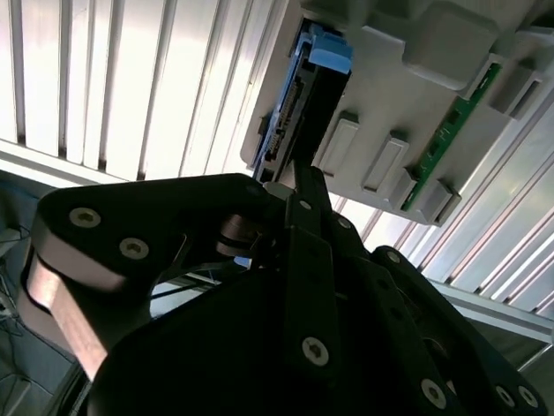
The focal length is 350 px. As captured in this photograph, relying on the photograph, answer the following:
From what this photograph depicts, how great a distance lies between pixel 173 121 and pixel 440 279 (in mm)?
330

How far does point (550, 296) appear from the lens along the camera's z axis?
0.40 m

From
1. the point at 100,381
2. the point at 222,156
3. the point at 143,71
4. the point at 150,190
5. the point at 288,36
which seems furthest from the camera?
the point at 222,156

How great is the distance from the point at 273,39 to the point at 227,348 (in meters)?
0.27

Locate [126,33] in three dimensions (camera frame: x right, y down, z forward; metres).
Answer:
(-0.122, -0.142, 0.280)

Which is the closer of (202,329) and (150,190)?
(202,329)

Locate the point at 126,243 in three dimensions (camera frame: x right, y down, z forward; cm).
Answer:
(-3.2, 0.8, 7.4)

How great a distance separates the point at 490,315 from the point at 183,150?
15.83 inches

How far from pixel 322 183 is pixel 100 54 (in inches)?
9.90

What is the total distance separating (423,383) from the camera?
65 mm

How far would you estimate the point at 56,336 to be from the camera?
8.1cm

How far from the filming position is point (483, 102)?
28.5cm

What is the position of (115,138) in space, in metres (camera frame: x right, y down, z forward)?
(-0.154, -0.066, 0.330)

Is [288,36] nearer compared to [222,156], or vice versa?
[288,36]

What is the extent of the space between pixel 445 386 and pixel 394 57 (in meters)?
0.26

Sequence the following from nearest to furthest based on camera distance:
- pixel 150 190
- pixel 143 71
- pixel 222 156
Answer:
1. pixel 150 190
2. pixel 143 71
3. pixel 222 156

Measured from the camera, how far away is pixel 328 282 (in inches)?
3.27

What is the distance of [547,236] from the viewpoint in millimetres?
356

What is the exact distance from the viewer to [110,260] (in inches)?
2.72

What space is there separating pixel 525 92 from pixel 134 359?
0.31 m

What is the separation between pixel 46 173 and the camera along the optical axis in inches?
13.88

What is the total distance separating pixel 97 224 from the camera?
7.5cm

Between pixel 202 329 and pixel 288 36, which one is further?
pixel 288 36
